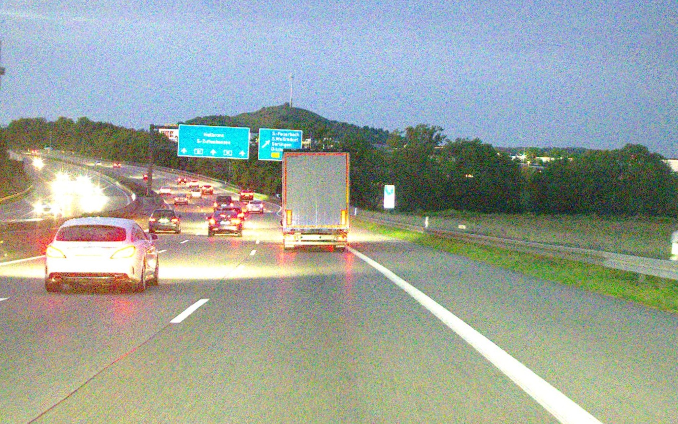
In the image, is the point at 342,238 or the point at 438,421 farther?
the point at 342,238

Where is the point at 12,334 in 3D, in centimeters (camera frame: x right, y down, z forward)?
(-395, 147, 1993)

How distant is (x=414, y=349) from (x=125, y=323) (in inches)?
211

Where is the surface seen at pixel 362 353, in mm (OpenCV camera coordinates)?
(254, 1511, 17705)

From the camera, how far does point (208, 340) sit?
758 inches

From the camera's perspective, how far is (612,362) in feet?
55.1

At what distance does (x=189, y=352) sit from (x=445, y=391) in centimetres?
452

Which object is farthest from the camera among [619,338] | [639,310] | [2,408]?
[639,310]

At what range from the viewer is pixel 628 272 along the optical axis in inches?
1375

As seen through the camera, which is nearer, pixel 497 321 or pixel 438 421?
pixel 438 421

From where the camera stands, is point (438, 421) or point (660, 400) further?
point (660, 400)

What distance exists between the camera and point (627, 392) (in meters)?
13.9

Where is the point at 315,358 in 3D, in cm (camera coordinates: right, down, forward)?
(-25, 151, 1699)

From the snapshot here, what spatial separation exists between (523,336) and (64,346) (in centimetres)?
552

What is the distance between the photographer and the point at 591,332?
816 inches

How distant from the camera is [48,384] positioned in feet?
46.7

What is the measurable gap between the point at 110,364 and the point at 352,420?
4.75 metres

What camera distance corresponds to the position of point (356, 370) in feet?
51.6

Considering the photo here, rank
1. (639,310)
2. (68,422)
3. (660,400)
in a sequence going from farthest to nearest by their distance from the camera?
(639,310), (660,400), (68,422)

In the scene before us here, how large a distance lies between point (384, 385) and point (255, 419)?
254cm

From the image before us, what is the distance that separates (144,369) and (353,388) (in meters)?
2.52

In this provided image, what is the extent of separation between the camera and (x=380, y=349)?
18.0 metres

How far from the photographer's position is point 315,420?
1190cm
